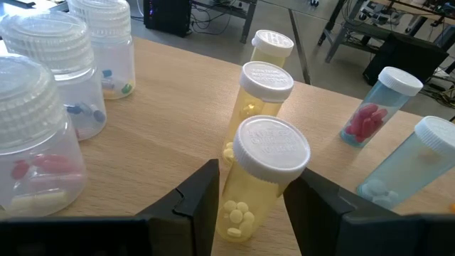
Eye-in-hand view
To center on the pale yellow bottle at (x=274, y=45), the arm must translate right.
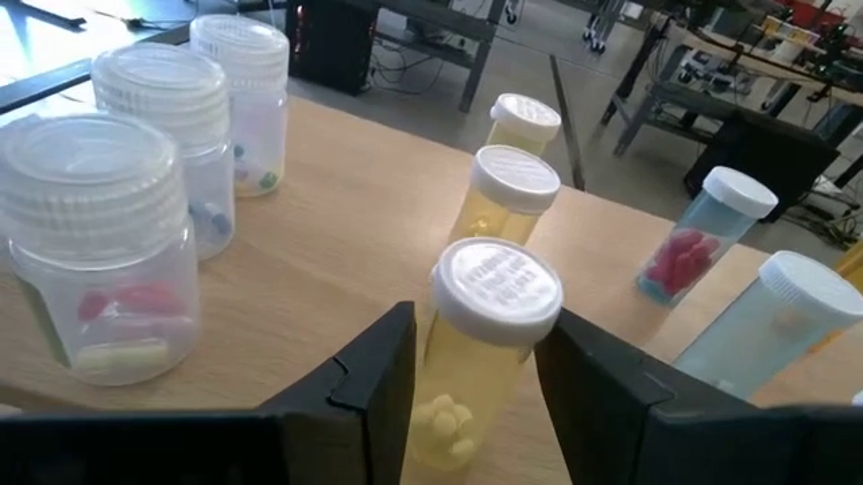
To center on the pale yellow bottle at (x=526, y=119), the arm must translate right.
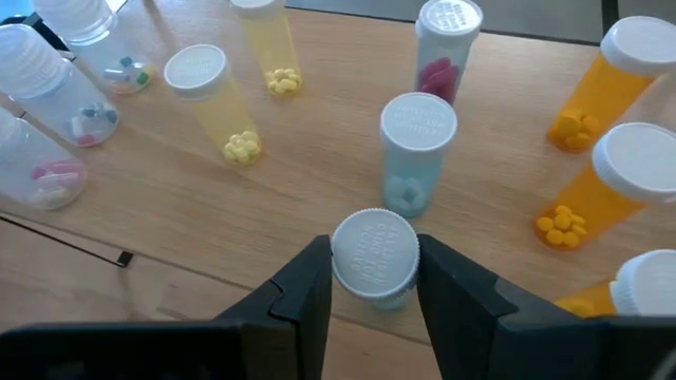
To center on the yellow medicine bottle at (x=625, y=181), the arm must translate right.
